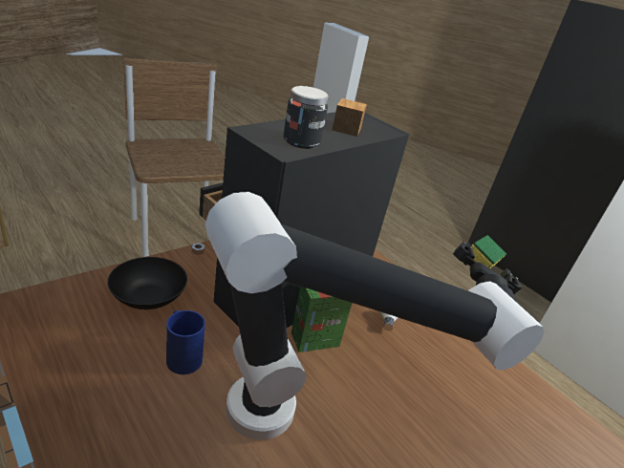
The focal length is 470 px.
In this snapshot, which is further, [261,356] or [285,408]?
[285,408]

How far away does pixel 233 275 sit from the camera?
0.631 metres

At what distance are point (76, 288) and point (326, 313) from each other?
598 millimetres

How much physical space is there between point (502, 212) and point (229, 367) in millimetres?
2154

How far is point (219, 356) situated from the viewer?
40.45 inches

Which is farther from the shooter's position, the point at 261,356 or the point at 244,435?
the point at 244,435

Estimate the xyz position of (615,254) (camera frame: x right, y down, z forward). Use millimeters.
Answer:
(1210, 81, 1842)

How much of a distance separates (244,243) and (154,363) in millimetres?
516

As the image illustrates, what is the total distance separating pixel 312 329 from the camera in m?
1.046

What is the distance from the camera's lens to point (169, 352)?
951 millimetres

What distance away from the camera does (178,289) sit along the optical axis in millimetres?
1150

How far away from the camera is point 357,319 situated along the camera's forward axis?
3.947 ft

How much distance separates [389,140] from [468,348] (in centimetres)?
56.6

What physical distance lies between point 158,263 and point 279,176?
1.667ft

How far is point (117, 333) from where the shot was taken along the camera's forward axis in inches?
40.69

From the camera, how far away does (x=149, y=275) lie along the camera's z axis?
3.890 feet

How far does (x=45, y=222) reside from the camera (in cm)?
241.6

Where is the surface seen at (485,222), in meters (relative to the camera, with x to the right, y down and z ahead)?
(1.043, -0.072, 2.791)

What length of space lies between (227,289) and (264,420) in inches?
12.96

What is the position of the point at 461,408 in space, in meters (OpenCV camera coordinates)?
(0.326, 0.381, 1.020)
